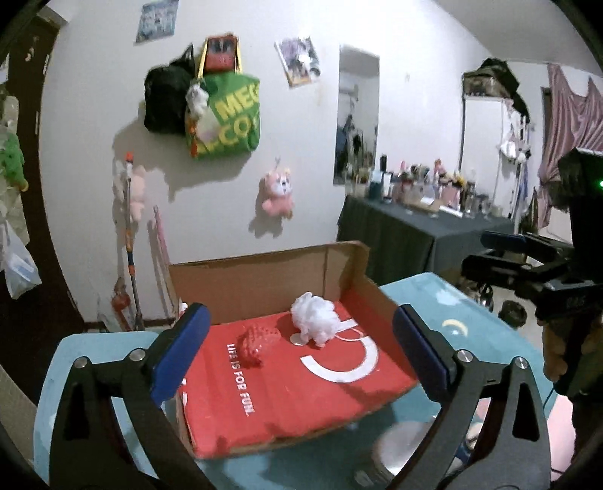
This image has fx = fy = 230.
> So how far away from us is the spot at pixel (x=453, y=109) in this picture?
141.5 centimeters.
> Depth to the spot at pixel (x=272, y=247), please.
131.5 centimeters.
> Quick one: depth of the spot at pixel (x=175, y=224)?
105.7 centimeters.
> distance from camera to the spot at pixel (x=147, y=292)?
111.8 centimeters.
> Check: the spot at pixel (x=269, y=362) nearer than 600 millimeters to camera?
Yes.
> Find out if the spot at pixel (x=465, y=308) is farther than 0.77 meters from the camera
No.
